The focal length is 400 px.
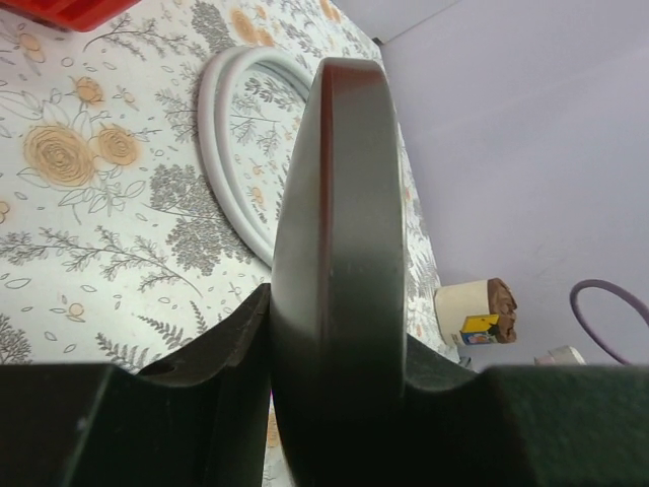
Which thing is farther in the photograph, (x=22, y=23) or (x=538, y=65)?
(x=538, y=65)

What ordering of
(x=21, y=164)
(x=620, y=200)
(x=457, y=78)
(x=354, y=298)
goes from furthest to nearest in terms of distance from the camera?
(x=457, y=78) > (x=620, y=200) > (x=21, y=164) > (x=354, y=298)

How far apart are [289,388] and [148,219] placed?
231mm

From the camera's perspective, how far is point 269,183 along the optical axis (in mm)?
409

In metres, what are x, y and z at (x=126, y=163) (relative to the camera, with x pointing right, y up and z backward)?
(-0.131, 0.058, -0.273)

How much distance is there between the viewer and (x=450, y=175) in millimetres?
857

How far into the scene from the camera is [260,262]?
367 millimetres

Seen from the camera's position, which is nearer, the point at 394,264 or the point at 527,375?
the point at 527,375

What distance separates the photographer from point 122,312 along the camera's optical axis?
245 mm

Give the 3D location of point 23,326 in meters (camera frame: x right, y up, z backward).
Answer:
(-0.149, -0.040, -0.200)

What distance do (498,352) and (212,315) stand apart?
723 millimetres

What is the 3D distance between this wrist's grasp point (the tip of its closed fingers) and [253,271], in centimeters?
21.4

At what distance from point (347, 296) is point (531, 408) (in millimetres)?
37

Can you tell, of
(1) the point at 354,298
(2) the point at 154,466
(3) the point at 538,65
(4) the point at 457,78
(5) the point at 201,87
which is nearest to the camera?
(2) the point at 154,466

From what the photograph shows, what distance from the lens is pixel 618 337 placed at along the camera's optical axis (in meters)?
0.722

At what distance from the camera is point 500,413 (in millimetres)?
32

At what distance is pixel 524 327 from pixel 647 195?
0.319 metres

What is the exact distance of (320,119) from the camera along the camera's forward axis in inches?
3.14

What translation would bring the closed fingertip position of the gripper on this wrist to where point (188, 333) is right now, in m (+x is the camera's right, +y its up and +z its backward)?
(-0.090, -0.043, -0.133)

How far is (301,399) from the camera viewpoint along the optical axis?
74mm

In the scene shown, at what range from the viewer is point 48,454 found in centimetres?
3.0

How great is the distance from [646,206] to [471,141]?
0.328 meters

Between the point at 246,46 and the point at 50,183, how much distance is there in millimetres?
279

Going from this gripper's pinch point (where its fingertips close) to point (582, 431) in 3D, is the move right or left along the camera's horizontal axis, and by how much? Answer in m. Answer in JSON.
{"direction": "right", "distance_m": 0.022}

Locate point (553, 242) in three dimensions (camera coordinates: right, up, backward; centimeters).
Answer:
(46.0, 0.8, -76.7)

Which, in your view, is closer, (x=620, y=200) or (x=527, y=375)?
(x=527, y=375)

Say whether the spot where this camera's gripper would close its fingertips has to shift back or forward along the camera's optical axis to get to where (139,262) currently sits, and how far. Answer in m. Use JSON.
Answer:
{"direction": "forward", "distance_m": 0.114}
